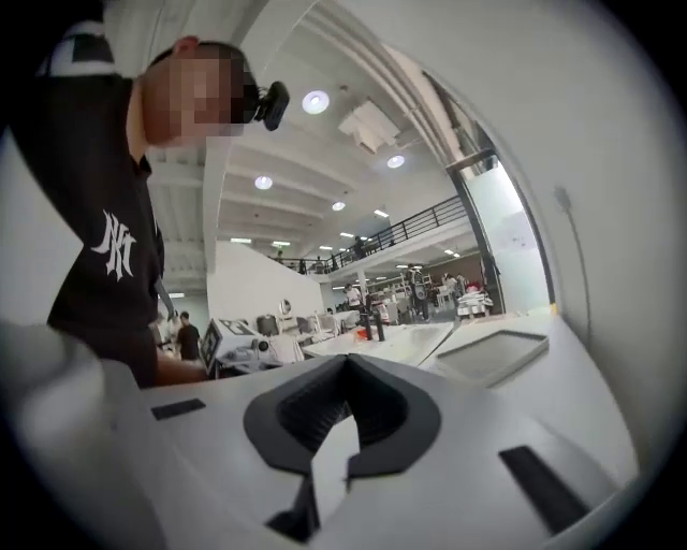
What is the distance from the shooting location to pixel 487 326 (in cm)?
74.5

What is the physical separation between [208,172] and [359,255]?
536.9 cm

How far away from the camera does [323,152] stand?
12.578ft

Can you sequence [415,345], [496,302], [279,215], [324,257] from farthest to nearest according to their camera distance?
[324,257] → [279,215] → [496,302] → [415,345]

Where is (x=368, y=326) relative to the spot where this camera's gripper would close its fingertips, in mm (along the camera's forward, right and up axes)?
(955, 162, -305)

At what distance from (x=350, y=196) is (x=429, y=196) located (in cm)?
282.3

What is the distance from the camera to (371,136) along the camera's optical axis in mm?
3570

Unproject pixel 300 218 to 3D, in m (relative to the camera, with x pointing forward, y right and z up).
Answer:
(6.089, -1.800, 2.148)

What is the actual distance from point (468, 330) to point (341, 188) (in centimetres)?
559.8

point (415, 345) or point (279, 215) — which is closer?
point (415, 345)

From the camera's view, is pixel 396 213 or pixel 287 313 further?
pixel 396 213

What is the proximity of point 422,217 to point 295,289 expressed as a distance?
4.527 metres

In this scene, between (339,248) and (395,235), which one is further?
(339,248)

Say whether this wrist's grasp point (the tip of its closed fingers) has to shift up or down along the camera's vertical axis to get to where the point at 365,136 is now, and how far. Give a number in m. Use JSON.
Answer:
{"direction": "up", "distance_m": 3.473}

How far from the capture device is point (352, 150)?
3.949m

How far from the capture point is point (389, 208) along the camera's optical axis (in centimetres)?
524.9

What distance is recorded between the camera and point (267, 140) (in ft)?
10.152

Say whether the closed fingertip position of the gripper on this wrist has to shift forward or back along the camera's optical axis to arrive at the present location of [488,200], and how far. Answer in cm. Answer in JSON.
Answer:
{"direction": "forward", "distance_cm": 132.7}

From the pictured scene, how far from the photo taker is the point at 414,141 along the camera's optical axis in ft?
11.826

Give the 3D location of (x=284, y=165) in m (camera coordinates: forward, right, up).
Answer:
(3.934, -1.710, 3.019)

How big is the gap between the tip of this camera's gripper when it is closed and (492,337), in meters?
0.830

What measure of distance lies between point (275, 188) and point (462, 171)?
4939mm

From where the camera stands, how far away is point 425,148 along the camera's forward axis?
3926 millimetres

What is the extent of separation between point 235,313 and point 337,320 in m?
2.395

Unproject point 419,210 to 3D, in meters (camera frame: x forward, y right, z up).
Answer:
(4.797, 2.372, 2.040)

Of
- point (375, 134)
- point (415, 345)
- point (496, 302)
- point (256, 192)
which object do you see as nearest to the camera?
point (415, 345)

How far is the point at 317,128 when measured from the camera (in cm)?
314.9
